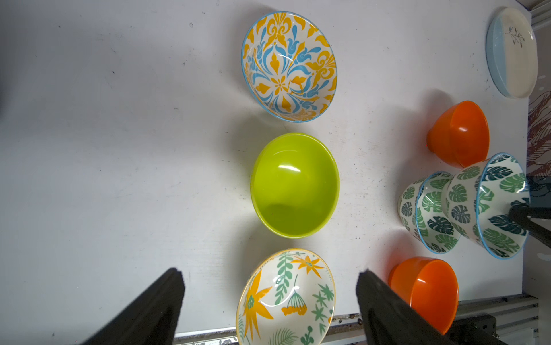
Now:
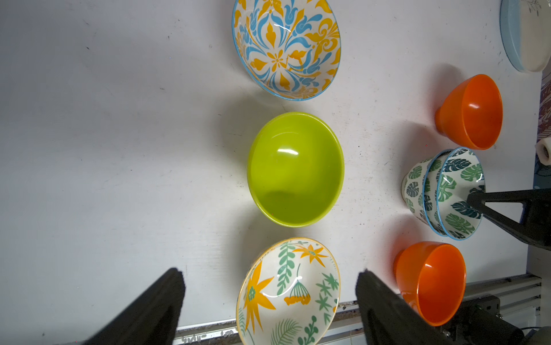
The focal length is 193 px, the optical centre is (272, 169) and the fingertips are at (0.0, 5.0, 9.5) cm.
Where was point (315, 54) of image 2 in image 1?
[314, 80]
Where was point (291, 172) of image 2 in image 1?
[290, 187]
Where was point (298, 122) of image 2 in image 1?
[298, 141]
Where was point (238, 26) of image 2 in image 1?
[246, 57]
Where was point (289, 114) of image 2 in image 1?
[290, 135]
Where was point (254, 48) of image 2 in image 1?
[260, 74]
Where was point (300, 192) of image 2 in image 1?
[299, 206]
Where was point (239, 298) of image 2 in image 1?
[239, 305]
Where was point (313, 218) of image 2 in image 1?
[310, 230]
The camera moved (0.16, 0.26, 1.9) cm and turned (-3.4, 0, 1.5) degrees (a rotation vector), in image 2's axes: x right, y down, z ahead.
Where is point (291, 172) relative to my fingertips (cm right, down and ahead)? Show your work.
Match in image 1: (290, 187)
Lens distortion: small
Corrected for the turn = (290, 187) rotated by (3.4, 0, -1.5) degrees = (290, 175)
Parallax in y = 175 - 172 = 3 px, too small to triangulate
Depth ≈ 24.7 cm
Right of the camera ≈ 2.3 cm
Down from the camera ≈ 0.5 cm
Offset = (right, down, depth) - fingertips = (2.3, 0.5, 24.7) - (0.0, 5.0, 9.5) = (2.3, -4.5, 15.2) cm
Between the fingers? no
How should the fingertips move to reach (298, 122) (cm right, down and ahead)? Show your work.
Match in image 1: (298, 141)
Lens distortion: small
Corrected for the turn = (298, 141) rotated by (3.4, 0, -1.5) degrees = (297, 129)
Parallax in y = 129 - 122 = 7 px, too small to triangulate
Depth ≈ 20.9 cm
Right of the camera ≈ 2.8 cm
Down from the camera ≈ -4.7 cm
Offset = (right, down, depth) - fingertips = (2.8, -4.7, 20.9) - (0.0, 5.0, 9.5) = (2.8, -9.7, 11.4) cm
Between the fingers? no
